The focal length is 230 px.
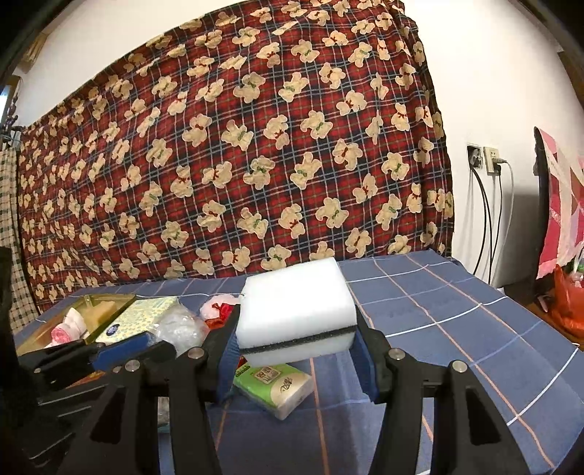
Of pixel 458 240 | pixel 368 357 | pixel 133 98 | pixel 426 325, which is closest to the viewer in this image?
pixel 368 357

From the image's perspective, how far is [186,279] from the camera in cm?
53.5

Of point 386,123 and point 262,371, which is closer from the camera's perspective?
point 262,371

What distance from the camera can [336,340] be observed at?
95mm

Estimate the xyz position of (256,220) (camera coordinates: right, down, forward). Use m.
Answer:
(-0.088, -0.072, 0.516)

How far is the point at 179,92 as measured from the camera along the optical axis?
0.405 metres

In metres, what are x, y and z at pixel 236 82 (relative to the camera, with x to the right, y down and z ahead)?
(-0.132, -0.382, 0.388)

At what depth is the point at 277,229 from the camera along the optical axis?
52.4 cm

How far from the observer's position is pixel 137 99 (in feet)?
1.297

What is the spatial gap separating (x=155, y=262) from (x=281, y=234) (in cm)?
34.9

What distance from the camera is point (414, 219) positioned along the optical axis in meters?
0.521

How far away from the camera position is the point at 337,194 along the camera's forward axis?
0.500 metres

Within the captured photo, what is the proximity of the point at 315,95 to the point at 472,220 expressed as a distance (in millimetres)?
570

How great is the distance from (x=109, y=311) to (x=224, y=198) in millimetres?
343

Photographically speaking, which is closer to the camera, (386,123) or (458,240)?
(386,123)

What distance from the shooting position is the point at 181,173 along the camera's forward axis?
45.3 centimetres

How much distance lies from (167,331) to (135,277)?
540 mm

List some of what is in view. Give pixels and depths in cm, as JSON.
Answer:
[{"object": "white sponge block", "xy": [295, 310], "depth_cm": 9.7}, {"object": "blue checked cloth", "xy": [438, 329], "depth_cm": 24.1}, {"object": "green tissue pack", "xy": [278, 387], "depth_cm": 17.1}]
